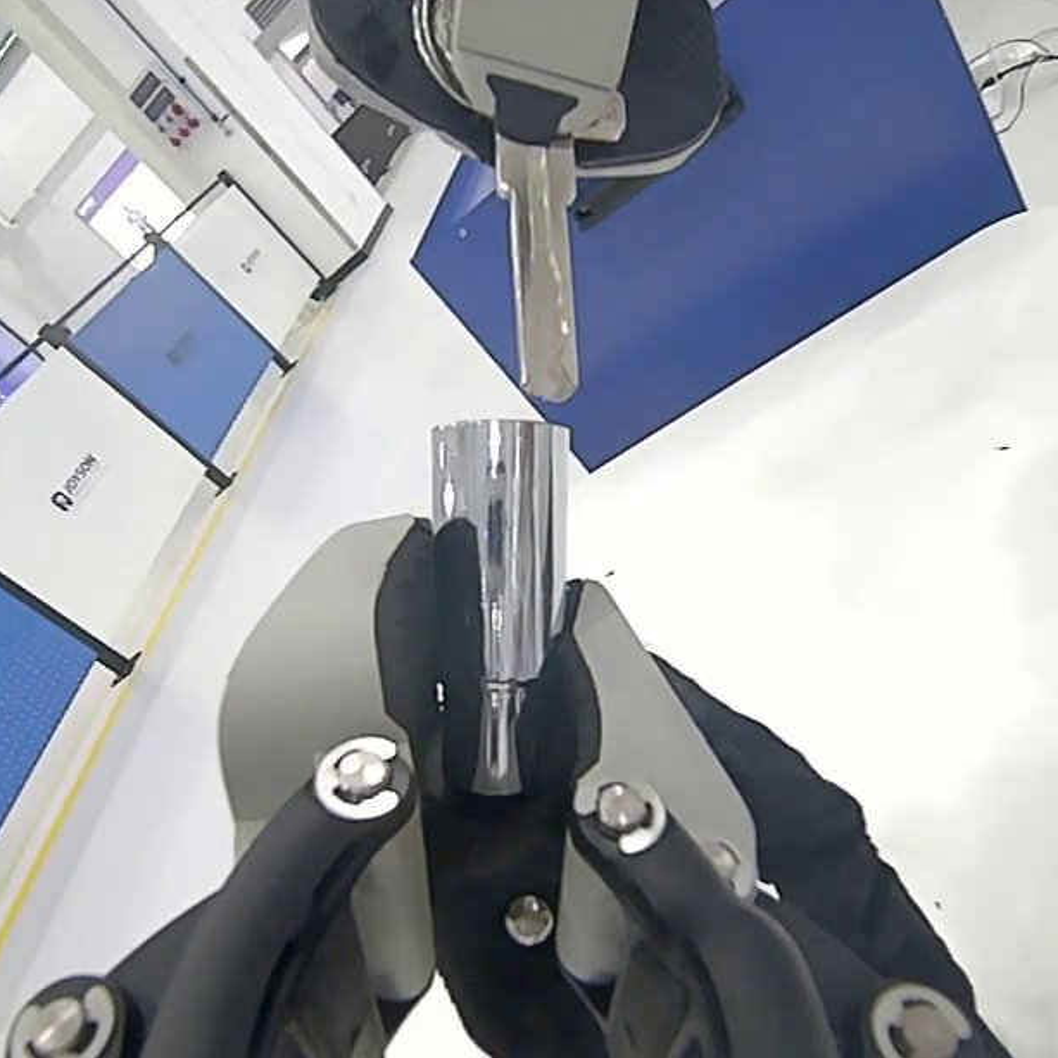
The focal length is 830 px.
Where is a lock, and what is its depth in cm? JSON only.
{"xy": [496, 508], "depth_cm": 11.2}
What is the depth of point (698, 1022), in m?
0.071
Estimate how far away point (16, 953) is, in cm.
239.5
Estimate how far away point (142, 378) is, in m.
4.345
